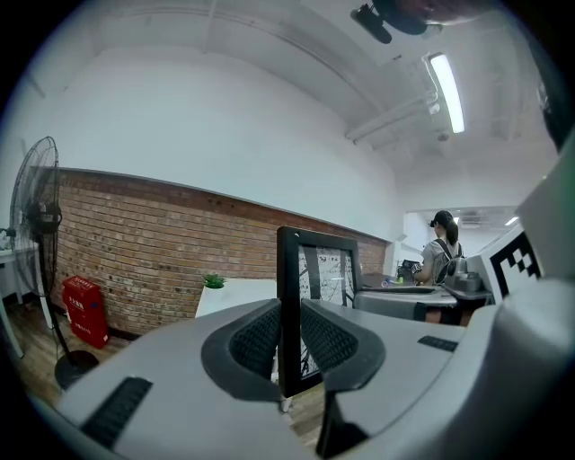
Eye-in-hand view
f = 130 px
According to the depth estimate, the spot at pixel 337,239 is 0.14 m from the camera.
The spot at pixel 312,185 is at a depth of 1.35 m.
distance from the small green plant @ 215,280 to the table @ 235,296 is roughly 0.22 m
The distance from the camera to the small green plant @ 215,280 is 0.64 m.
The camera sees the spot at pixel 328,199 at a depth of 1.45 m.
